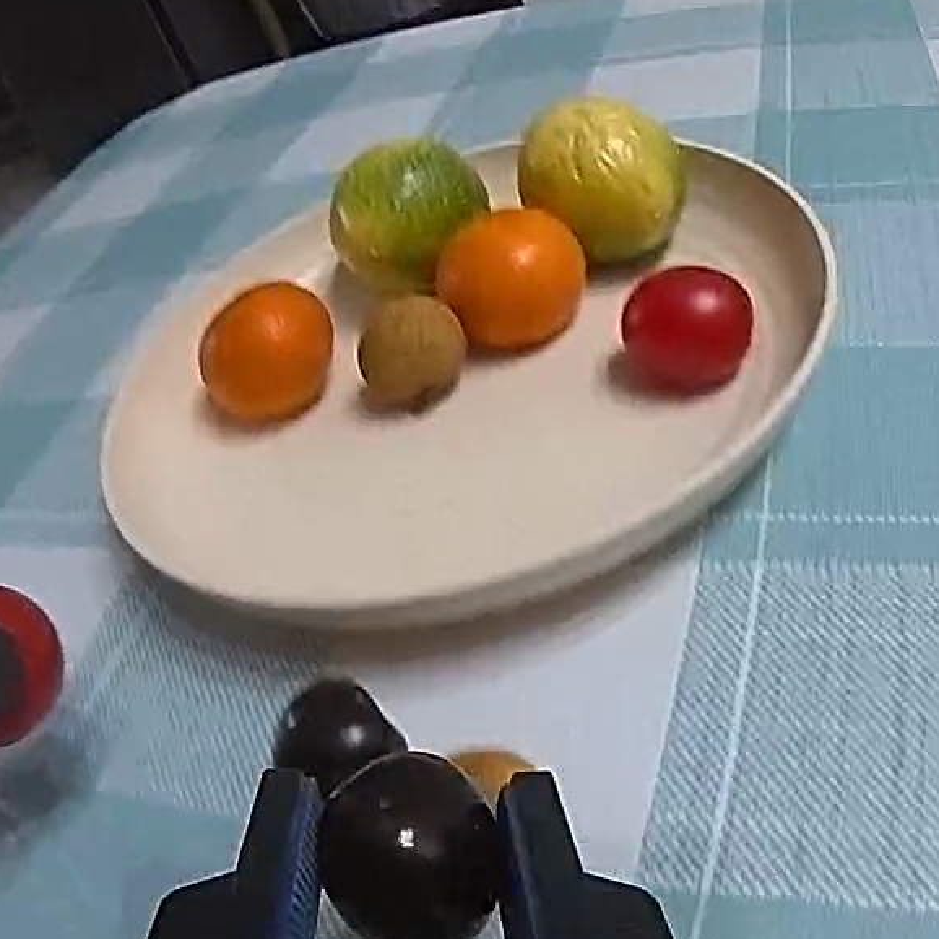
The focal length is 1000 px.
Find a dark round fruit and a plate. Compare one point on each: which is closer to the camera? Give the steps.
Dark round fruit: at (415, 858), depth ≈ 11.8 cm
Plate: at (540, 476), depth ≈ 23.5 cm
Compare the depths: 11.8 < 23.5
Closer: dark round fruit
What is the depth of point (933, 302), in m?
0.235
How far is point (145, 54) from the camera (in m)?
1.891
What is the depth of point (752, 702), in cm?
17.8
